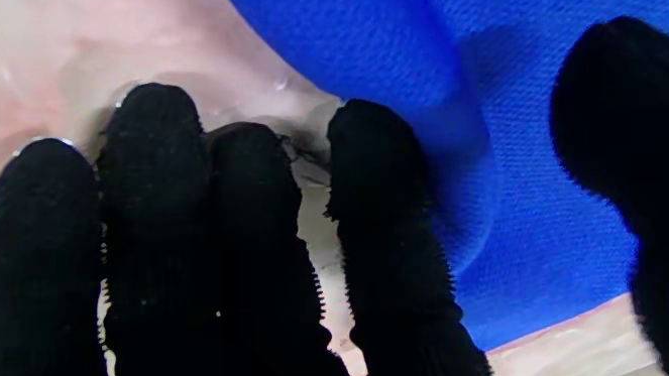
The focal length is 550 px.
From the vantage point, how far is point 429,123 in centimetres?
10.8

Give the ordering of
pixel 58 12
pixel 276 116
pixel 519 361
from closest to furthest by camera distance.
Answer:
1. pixel 58 12
2. pixel 276 116
3. pixel 519 361

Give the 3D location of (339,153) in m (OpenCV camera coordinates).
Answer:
(0.001, -0.007, 0.108)

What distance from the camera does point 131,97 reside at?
0.10 m

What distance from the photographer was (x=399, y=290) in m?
0.10

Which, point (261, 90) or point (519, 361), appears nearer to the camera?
point (261, 90)

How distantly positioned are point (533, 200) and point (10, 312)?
5.35 inches

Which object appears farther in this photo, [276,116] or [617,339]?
[617,339]

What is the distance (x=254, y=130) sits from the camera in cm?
10.9

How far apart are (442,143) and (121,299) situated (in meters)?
0.07

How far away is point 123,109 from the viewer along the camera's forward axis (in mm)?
96

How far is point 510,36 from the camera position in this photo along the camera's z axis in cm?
11.7

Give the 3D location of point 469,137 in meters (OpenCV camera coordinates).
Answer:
(0.028, -0.011, 0.116)

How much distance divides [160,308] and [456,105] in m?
0.07

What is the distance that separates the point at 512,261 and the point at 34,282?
0.484 ft

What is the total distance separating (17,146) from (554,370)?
0.977ft

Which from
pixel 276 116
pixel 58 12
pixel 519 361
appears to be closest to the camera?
pixel 58 12

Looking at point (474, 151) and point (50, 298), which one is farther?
point (474, 151)

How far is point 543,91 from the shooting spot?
132 mm

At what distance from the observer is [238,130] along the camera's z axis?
109 millimetres

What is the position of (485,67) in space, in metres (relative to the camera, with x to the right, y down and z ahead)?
(0.032, -0.026, 0.121)

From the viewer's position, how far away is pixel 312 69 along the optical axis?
9.7 cm

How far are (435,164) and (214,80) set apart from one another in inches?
1.88
